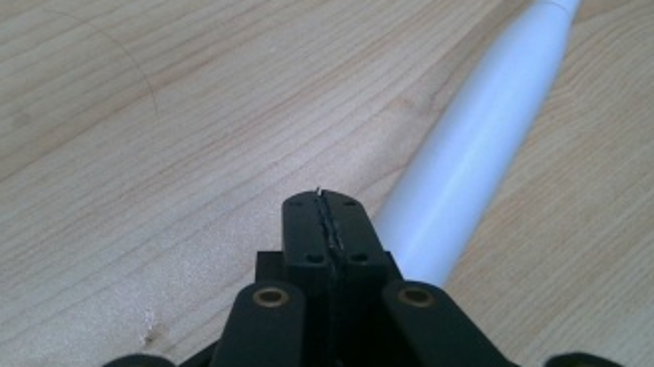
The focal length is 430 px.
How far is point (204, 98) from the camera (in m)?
0.145
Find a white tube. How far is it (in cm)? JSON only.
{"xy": [435, 206], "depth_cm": 12.7}
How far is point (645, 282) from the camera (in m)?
0.136
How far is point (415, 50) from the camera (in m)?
0.159
